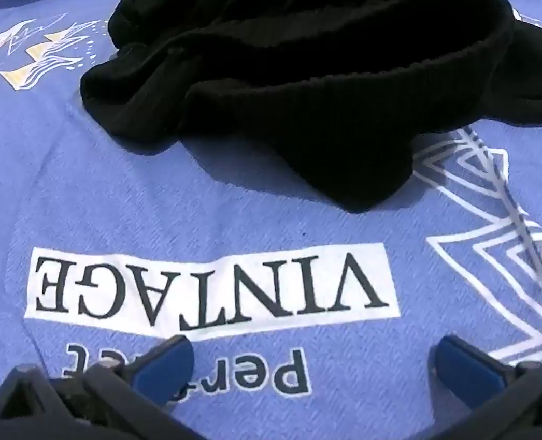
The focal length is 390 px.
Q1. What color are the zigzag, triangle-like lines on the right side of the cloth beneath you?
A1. White

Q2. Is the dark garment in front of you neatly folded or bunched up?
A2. Bunched up

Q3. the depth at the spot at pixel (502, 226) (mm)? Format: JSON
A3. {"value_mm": 162}

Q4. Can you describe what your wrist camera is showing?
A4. A crumpled black piece of fabric lies on a blue cloth printed with upside-down lettering and white designs, with your gripper fingers at the bottom edge.

